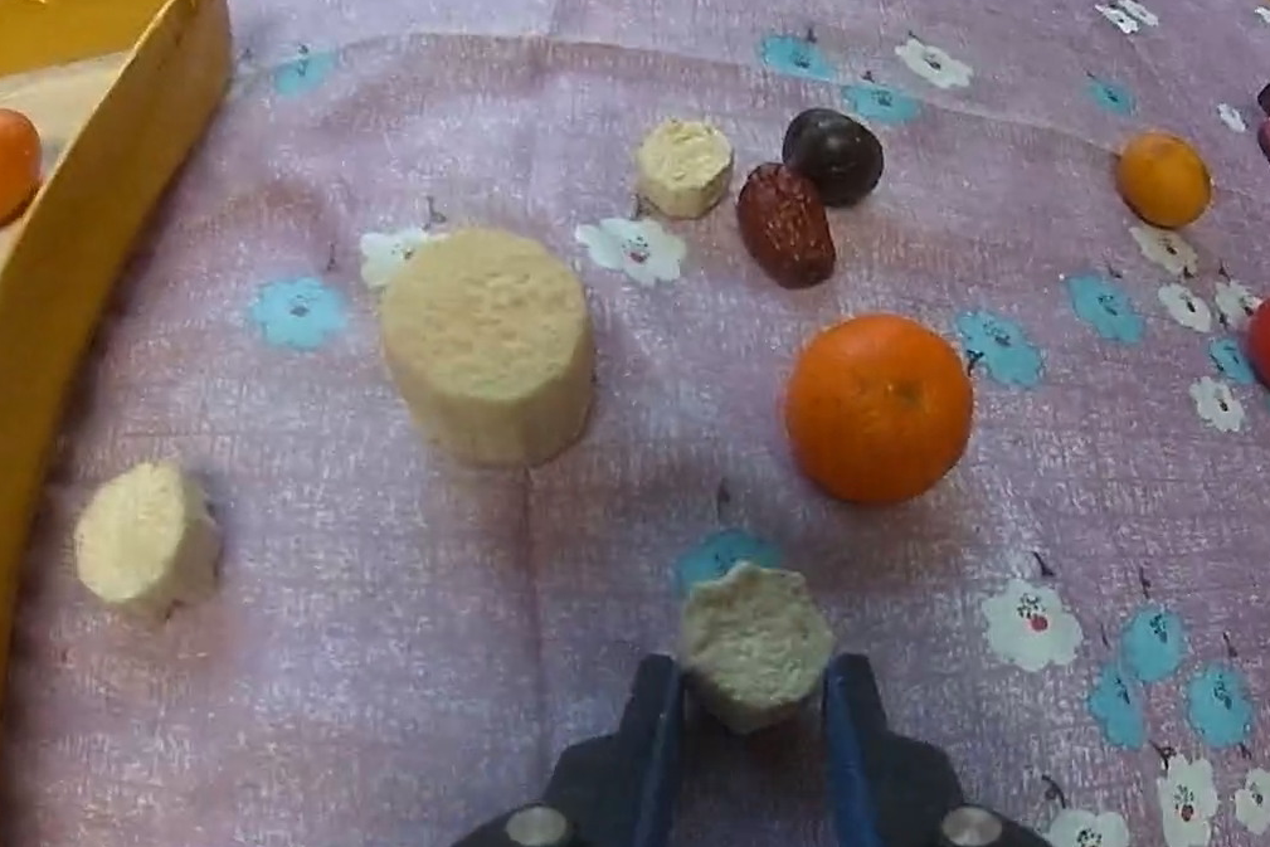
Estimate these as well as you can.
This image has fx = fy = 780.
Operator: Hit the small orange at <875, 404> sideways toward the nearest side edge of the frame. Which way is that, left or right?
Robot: right
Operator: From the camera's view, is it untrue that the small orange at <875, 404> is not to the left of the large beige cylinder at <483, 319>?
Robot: no
